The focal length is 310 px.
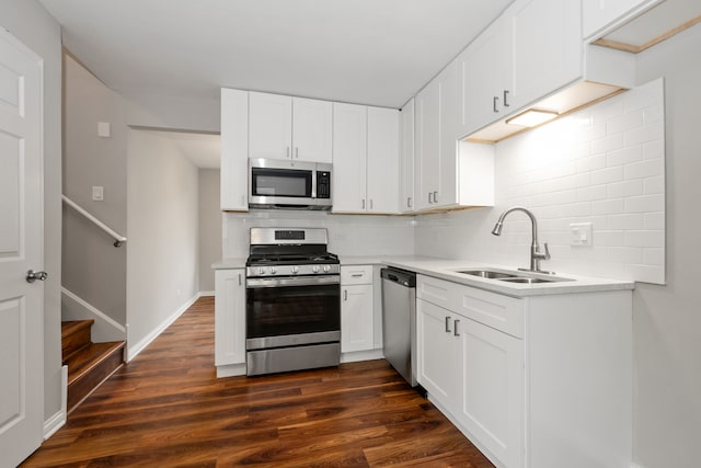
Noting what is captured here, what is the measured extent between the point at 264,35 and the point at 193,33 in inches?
18.5

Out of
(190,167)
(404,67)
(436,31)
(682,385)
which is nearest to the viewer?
(682,385)

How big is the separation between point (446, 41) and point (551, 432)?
2.35 meters

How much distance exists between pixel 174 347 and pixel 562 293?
347 centimetres

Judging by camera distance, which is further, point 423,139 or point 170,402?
point 423,139

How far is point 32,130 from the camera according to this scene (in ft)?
5.57

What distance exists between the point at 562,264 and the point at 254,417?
2144mm

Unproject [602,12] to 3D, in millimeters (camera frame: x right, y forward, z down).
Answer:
(1041, 1276, -912)

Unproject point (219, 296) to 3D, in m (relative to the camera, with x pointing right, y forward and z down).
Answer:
(-1.08, 2.55, 0.51)

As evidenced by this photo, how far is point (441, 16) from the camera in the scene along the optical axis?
6.22 ft

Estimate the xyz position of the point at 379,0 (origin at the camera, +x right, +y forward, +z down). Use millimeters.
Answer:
(165, 1765, -1330)

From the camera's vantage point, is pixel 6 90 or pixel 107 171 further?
pixel 107 171

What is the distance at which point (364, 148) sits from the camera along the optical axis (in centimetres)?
316

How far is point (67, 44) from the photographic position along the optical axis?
7.23ft

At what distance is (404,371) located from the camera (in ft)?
8.05

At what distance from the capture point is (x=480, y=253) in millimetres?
2584

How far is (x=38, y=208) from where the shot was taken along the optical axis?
5.72 feet

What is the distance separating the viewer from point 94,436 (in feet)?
5.96

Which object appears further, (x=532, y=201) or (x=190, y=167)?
(x=190, y=167)

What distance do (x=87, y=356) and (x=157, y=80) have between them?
7.82 feet

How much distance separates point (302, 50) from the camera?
2.25 meters

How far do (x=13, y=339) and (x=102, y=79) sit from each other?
2221 millimetres

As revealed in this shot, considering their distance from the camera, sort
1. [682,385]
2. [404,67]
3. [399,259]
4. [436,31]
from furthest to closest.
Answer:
[399,259] → [404,67] → [436,31] → [682,385]
